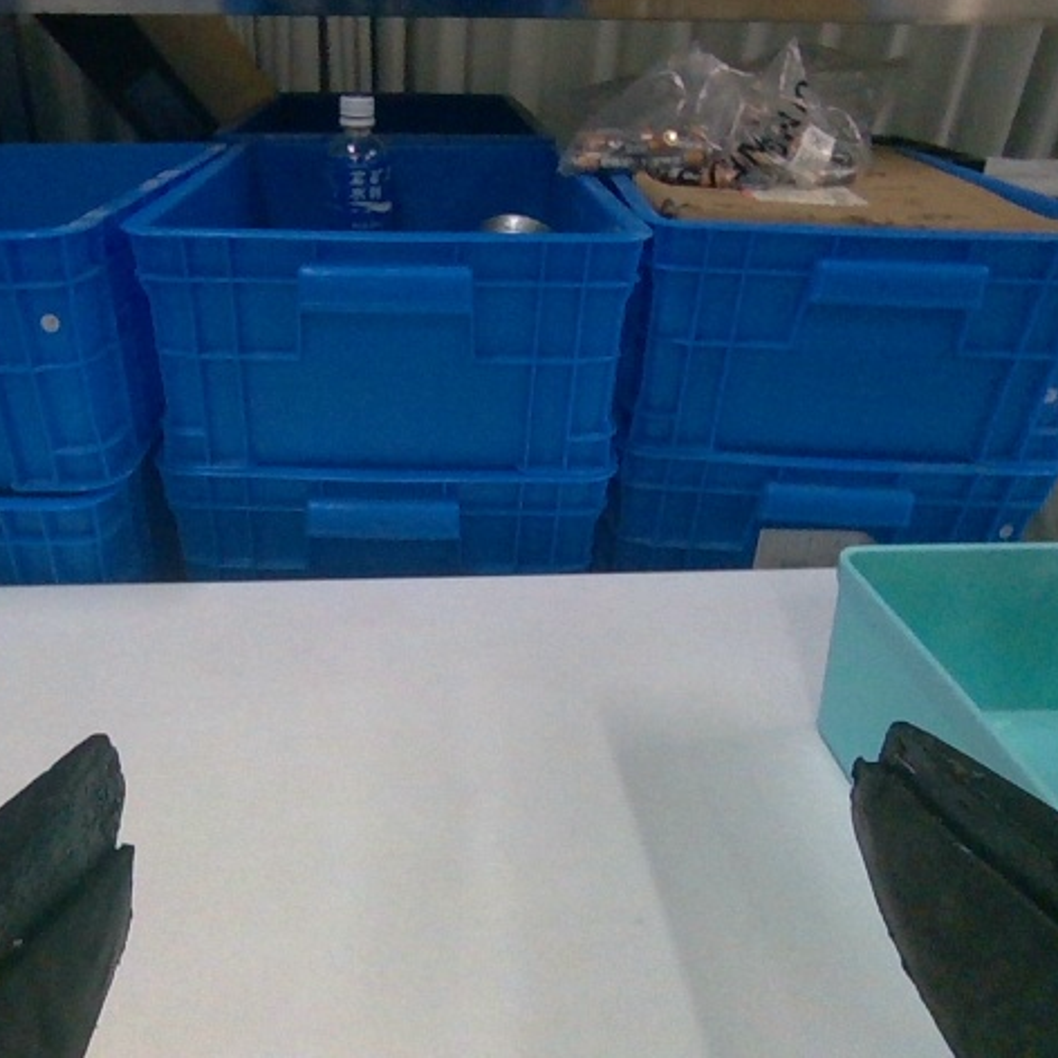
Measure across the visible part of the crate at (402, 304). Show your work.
Physical span ~ 28.9 cm
Edge pixels: (153, 304), (624, 304)
Span in the image = 624 - 153 = 471 px
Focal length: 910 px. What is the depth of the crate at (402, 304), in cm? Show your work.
Depth = focal length * physical span / span in the image = 910 * 28.9 / 471 = 55.8 cm
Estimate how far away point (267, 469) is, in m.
0.610
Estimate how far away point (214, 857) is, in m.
0.400
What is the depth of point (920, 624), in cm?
45.1
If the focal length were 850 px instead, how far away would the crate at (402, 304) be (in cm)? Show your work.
Depth = focal length * physical span / span in the image = 850 * 28.9 / 471 = 52.2 cm
